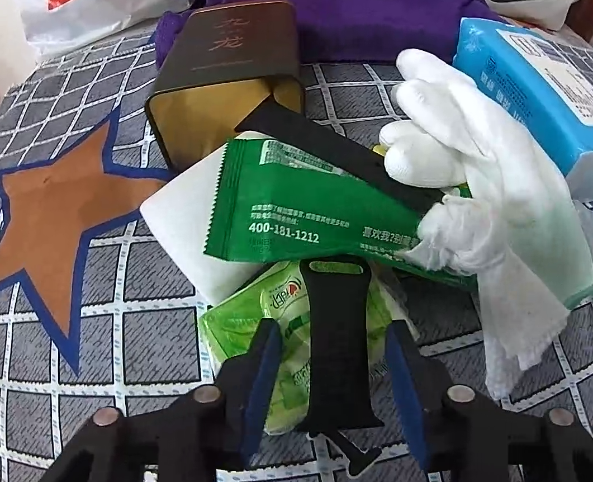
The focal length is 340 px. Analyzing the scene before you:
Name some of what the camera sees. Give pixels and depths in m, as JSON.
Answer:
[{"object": "purple cloth", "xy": [338, 10], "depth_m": 0.317}, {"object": "black strap", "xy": [338, 346], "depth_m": 0.113}, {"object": "dark green wrapper", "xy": [304, 211], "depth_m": 0.118}, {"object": "white block", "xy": [182, 217], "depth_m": 0.136}, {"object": "dark tin", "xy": [232, 76], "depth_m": 0.146}, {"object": "light green tissue pack", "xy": [286, 328], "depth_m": 0.117}]

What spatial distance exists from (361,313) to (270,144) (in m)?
0.070

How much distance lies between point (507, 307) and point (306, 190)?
0.092 metres

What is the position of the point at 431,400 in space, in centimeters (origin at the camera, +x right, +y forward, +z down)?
(3.2, 7.2, 3.9)

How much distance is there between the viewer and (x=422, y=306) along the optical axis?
5.84 inches

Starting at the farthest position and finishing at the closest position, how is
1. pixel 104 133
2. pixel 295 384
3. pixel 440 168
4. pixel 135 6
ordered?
pixel 135 6 > pixel 104 133 > pixel 440 168 > pixel 295 384

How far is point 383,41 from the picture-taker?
0.238 meters

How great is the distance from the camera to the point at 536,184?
12.3 cm

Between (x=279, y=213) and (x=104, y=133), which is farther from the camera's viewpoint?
(x=104, y=133)

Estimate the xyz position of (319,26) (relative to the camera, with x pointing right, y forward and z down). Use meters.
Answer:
(0.014, 0.231, -0.167)

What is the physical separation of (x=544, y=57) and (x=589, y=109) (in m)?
0.060

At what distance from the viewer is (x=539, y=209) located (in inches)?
4.89

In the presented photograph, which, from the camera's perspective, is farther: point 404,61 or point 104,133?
point 104,133

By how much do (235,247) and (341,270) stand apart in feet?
0.131

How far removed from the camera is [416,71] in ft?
0.497

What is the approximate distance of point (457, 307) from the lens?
147 millimetres

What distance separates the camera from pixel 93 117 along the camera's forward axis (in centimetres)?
23.8

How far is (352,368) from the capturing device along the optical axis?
0.111 metres
